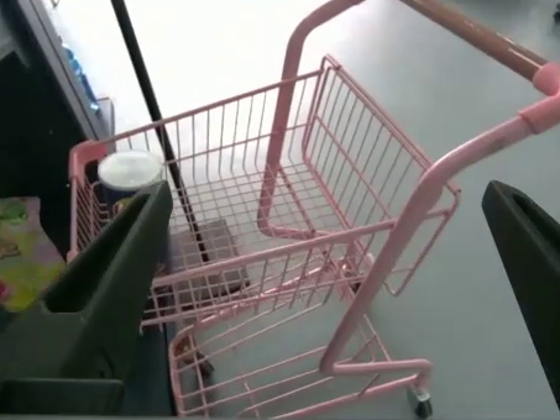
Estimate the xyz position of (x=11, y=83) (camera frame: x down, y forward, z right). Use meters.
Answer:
(-0.202, 0.654, -0.426)

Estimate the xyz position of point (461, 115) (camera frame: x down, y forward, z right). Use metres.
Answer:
(-0.441, 1.863, 0.848)

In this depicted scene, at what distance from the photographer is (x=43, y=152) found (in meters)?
0.758

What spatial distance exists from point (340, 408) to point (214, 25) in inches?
93.09

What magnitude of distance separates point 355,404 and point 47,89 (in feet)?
3.256

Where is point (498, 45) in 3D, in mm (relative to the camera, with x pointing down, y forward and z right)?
(-200, 480, 265)

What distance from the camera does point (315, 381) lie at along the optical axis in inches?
41.27

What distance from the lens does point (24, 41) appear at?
24.29 inches

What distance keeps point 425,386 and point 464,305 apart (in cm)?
30.2

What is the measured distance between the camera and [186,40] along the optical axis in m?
2.490

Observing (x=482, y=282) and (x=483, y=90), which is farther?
(x=483, y=90)

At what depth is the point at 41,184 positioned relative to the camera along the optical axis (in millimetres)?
805

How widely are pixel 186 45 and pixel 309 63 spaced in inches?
30.99

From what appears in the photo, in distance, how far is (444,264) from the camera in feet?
4.301

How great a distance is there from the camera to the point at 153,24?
2.623m

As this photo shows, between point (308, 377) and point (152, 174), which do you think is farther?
point (308, 377)

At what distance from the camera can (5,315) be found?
2.264 feet

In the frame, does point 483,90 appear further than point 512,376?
Yes

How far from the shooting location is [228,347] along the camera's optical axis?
3.649 feet

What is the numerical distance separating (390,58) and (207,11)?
129.8 cm

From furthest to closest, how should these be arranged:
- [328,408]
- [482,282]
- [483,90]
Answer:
1. [483,90]
2. [482,282]
3. [328,408]

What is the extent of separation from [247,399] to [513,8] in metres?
2.873

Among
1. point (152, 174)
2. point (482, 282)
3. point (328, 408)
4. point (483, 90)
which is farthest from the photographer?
point (483, 90)
